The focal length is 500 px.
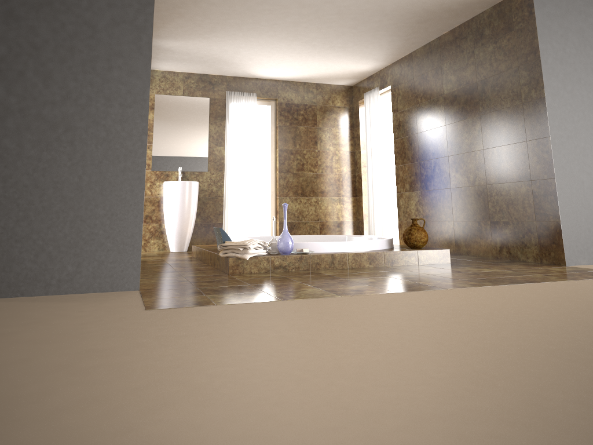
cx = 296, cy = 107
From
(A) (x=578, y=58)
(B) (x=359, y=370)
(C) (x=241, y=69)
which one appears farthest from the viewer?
(C) (x=241, y=69)

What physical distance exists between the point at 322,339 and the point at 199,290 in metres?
1.44

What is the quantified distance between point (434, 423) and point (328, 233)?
21.6 ft

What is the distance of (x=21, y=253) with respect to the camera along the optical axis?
2.85 metres

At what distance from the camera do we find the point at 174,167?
273 inches

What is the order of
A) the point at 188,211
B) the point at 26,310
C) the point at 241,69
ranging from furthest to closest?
the point at 241,69 → the point at 188,211 → the point at 26,310

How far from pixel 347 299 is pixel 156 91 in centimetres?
518

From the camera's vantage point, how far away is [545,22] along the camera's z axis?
459 cm

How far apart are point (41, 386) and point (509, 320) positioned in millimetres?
1695

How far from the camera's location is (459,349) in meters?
1.60

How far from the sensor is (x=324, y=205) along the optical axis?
7566 millimetres

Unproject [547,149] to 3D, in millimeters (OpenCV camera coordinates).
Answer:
(2179, 368, 4345)

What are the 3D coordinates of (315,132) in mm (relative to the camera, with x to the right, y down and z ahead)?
(301, 389, 7769)

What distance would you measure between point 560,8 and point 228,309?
4.10 meters

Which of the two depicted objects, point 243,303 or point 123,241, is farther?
point 123,241

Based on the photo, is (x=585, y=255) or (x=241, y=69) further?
(x=241, y=69)

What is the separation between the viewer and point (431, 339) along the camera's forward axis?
1728 millimetres

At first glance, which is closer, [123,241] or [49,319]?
[49,319]

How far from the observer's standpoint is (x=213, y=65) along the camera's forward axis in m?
6.96

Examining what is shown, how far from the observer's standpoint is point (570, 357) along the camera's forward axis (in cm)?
148

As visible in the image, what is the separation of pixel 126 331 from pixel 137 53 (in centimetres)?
188

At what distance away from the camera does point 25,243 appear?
2866 millimetres

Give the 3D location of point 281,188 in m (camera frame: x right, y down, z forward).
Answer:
(-0.22, 1.20, 7.40)
